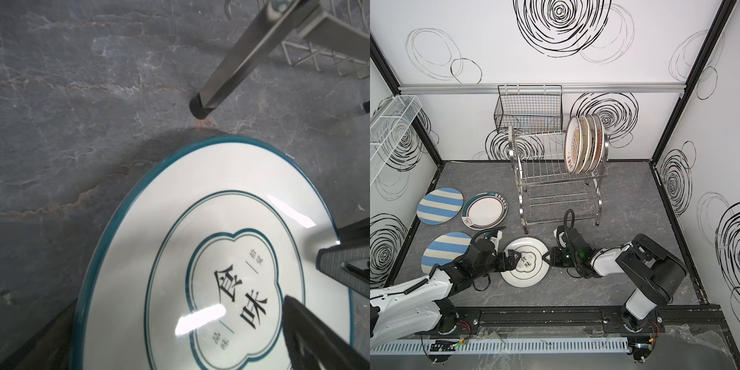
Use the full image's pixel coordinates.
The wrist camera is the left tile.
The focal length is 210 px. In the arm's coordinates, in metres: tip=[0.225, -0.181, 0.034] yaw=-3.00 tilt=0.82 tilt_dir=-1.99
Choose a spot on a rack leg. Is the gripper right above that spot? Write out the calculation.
Rack leg: at (201, 107)
Going straight down, the gripper lands at: (166, 296)
Gap right in the picture: about 0.025 m
Gap up in the picture: about 0.113 m
Picture right, in the arm's axes = (cos(yaw), sin(yaw)) = (cos(-3.00), sin(-3.00)) = (-0.990, -0.141)
Picture up, in the arm's axes = (-sin(yaw), cos(yaw)) = (0.141, -0.990)
Move = gap right * picture right + gap up * picture up = 0.025 * (-0.990, -0.141) + 0.113 * (0.141, -0.990) = (-0.009, -0.115) m
Goal = tip + move = (0.225, -0.181) + (-0.009, -0.115) = (0.216, -0.296) m
Distance to move = sqrt((-0.009)^2 + (-0.115)^2) = 0.115 m
Lined up (within 0.02 m)? 0.115 >= 0.02, so no
